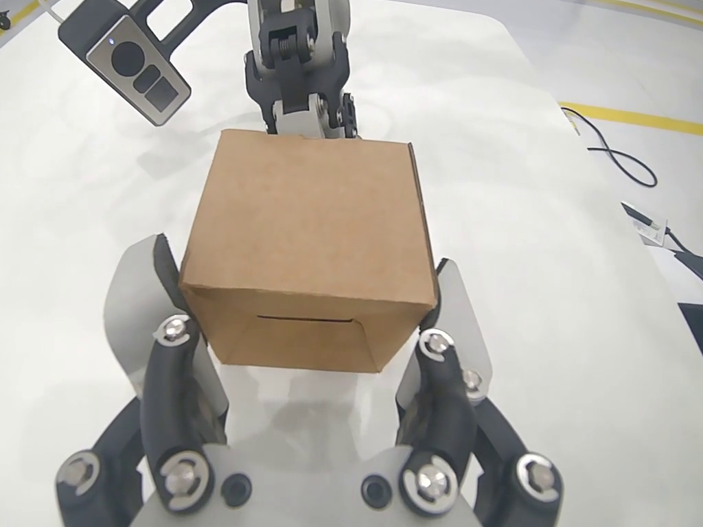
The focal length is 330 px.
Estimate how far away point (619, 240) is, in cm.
23.2
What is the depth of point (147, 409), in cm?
6.9
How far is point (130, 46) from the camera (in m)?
0.16
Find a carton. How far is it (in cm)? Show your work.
Pixel: (309, 235)
Edge pixels: (187, 244), (433, 259)
Size in the image = √((433 - 187)² + (259 - 244)²) = 246 px
Real size ≈ 7.9 cm
Depth = focal length × real size / size in the image = 330 × 7.9 / 246 = 10.6 cm
